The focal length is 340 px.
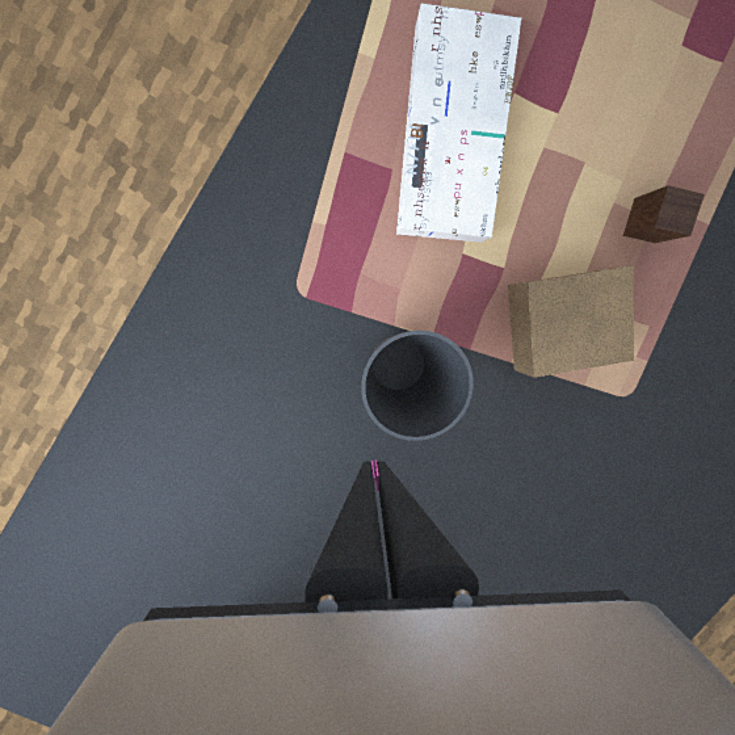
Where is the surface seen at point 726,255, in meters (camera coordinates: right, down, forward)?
(0.384, -0.120, 0.360)

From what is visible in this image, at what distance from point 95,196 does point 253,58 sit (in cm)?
67.9

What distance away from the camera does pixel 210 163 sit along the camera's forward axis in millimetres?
1110

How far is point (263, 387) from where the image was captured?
35.7cm

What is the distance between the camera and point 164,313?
13.31 inches

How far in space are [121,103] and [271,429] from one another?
4.353 feet

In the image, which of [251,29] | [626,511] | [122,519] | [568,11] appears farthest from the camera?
[251,29]

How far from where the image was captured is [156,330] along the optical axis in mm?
341

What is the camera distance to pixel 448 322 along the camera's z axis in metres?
0.355

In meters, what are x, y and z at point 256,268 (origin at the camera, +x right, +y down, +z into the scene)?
(-0.111, -0.099, 0.336)

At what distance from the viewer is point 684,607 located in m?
0.439

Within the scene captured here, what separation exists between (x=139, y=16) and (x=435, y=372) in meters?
1.493

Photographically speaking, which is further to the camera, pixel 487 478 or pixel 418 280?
pixel 487 478

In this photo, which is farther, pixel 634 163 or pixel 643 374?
pixel 643 374

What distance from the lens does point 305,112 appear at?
1.029 feet

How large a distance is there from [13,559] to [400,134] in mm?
612

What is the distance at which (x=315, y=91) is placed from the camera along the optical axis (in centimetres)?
31.1
